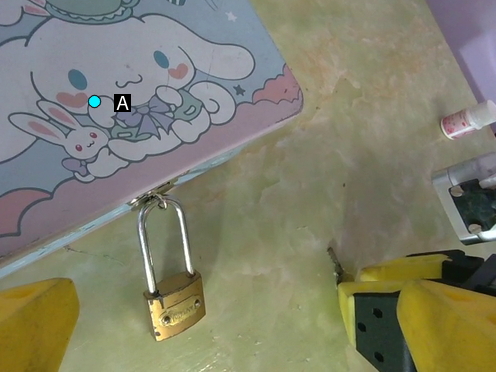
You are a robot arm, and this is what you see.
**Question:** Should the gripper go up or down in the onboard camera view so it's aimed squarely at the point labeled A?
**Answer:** Up.

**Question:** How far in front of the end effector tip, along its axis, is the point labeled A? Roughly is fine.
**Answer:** About 4 cm.

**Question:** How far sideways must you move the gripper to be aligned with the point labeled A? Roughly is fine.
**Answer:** Left: 5 cm.

